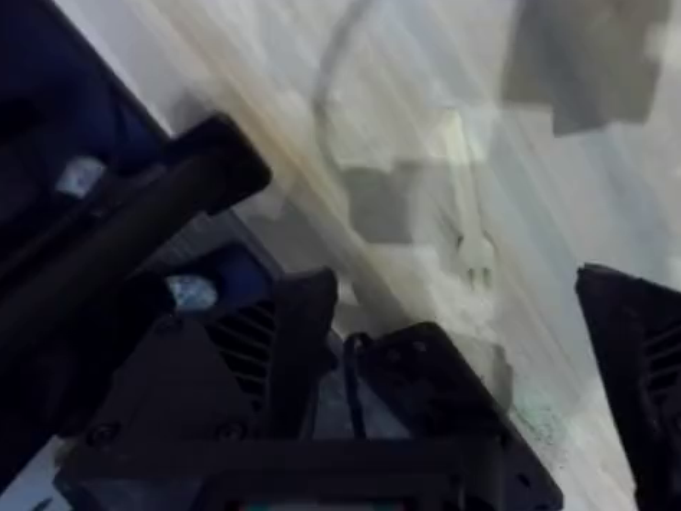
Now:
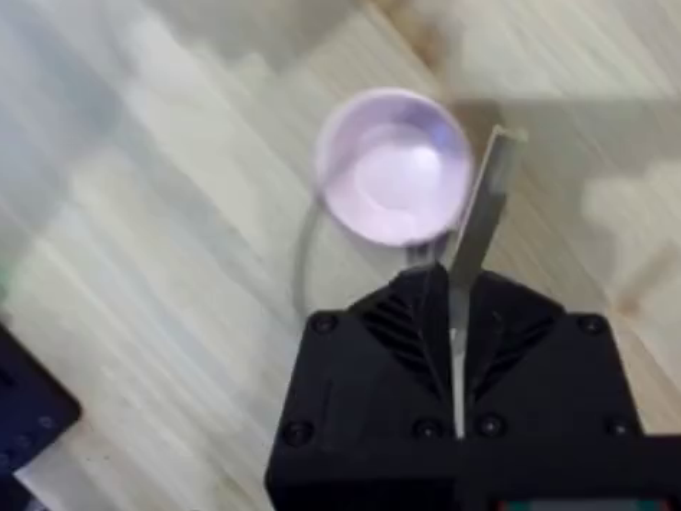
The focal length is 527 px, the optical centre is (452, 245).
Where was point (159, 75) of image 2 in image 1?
out of view
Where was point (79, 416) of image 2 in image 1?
out of view
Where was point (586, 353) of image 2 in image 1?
on the gripper
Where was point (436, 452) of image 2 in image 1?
on the gripper
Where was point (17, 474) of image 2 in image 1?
out of view
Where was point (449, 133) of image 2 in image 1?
out of view
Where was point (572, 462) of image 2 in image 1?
on the gripper
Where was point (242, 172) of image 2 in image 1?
out of view
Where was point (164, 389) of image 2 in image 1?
out of view
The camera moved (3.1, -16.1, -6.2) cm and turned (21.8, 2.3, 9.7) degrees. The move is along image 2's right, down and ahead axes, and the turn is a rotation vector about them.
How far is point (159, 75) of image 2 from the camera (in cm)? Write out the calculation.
Match in image 1: out of view, so can't triangulate
Depth by eye ≈ 27.7 cm
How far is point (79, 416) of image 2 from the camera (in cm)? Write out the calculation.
Match in image 1: out of view, so can't triangulate
Depth by eye ≈ 31.8 cm
